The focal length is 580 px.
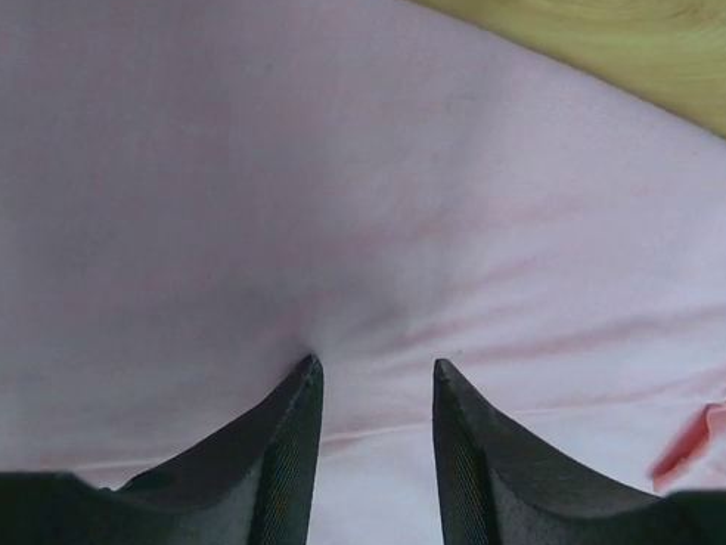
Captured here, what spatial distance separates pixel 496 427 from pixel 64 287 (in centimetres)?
8.6

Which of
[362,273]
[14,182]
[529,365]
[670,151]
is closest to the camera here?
[14,182]

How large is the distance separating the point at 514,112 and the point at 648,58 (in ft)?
0.140

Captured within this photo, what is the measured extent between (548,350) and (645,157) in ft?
0.226

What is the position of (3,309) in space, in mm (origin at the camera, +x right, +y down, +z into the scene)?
(-68, 7, 110)

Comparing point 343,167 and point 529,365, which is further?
point 529,365

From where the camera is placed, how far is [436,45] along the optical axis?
121 millimetres

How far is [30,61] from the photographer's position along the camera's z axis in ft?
0.306

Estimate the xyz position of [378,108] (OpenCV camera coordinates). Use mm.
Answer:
(3, -34, 123)

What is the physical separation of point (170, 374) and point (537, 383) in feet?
0.417

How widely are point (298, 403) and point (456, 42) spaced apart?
82 mm

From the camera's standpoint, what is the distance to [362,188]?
0.429ft

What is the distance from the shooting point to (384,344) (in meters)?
0.159

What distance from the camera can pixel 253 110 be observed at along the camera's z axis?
112 mm

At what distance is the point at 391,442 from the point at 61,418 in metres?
0.096

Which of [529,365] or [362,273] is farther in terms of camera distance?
[529,365]

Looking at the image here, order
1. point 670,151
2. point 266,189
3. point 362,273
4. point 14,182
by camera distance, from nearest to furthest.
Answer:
point 14,182 < point 266,189 < point 362,273 < point 670,151

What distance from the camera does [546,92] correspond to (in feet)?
0.456

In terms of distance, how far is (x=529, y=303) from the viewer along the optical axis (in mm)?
176

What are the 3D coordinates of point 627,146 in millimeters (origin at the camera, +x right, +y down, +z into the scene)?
(74, -35, 160)

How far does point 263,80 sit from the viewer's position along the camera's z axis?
4.33 inches

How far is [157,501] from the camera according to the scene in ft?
0.205

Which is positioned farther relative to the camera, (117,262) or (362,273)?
(362,273)
